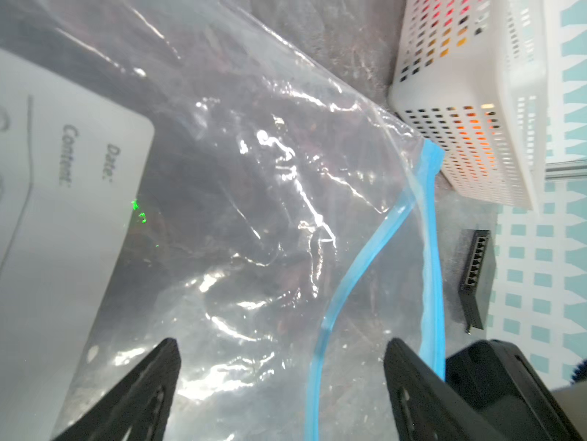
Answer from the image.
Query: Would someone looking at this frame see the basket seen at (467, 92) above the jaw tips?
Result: yes
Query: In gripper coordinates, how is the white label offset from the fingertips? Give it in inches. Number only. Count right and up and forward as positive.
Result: (-3.8, 2.4, 1.5)
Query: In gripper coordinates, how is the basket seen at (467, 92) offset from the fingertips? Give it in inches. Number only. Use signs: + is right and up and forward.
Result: (6.4, 3.1, 6.5)
